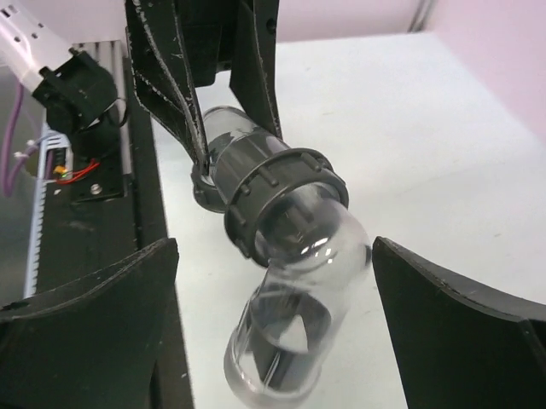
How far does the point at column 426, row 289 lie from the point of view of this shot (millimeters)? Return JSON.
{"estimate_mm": 97}

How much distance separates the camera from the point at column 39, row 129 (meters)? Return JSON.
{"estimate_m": 0.542}

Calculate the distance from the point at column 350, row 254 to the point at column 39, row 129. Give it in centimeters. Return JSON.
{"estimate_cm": 58.4}

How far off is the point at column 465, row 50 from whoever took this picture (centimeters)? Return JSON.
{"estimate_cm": 75.9}

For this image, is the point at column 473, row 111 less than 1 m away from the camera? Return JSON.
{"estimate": true}

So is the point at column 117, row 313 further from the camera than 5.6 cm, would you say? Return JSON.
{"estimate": true}

